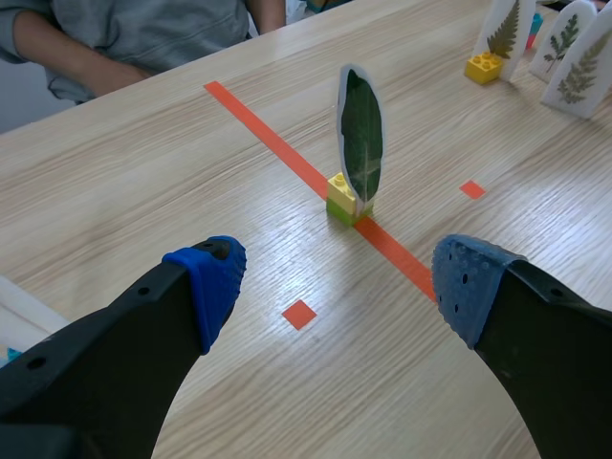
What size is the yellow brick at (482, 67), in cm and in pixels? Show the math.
Physical size ≈ 4.4 cm
Edge pixels: (467, 61), (498, 74)
Size in pixels = √((498 − 467)² + (74 − 61)²) = 34 px
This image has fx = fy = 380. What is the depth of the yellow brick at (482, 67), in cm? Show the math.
Distance from the camera = focal length × physical size ÷ size in pixels = 380 × 4.4 ÷ 34 = 49.2 cm
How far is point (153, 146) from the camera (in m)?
0.418
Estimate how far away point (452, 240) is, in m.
0.121
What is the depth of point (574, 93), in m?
0.432
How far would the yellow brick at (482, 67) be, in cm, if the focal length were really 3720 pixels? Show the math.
Distance from the camera = focal length × physical size ÷ size in pixels = 3720 × 4.4 ÷ 34 = 481.4 cm
